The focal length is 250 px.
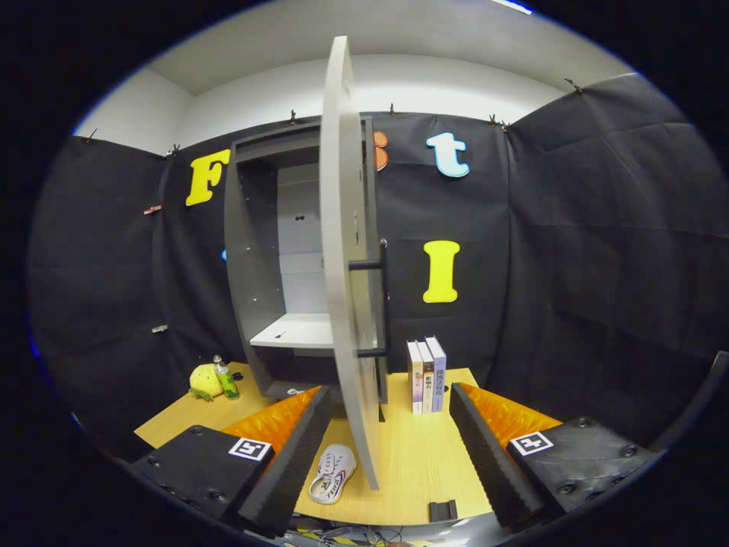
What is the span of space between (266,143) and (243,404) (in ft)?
3.049

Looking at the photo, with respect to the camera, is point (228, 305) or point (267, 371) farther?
point (228, 305)

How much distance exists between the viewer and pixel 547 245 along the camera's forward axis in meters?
0.789

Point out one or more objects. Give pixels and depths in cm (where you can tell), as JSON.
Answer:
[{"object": "white shoe", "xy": [332, 473]}, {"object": "white shelf", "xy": [298, 333], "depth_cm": 66.7}, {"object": "small green bottle", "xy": [226, 379], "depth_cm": 69.8}, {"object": "small black block", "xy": [443, 511]}, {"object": "grey shoe cabinet", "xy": [256, 258], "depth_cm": 69.3}, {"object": "black bar handle", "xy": [384, 308]}]

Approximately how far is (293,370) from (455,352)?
2.455 ft

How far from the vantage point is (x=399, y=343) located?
1.070m

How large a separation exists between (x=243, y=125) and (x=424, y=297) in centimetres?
131.8

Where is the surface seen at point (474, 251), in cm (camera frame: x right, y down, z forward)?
(47.8, -11.7, 101.4)

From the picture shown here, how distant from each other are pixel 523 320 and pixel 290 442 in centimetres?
115.6

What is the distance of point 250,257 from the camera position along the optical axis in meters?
0.662

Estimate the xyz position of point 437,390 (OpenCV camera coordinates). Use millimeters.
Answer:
(202, 389, 622)

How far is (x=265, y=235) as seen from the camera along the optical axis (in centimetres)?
75.8

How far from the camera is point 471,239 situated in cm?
100.8

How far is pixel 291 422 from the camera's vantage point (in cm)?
9.5

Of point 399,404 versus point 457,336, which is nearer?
point 399,404

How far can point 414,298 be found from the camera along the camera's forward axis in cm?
104.9

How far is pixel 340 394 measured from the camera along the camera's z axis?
0.601 meters

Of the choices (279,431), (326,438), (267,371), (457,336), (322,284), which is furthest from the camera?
(457,336)
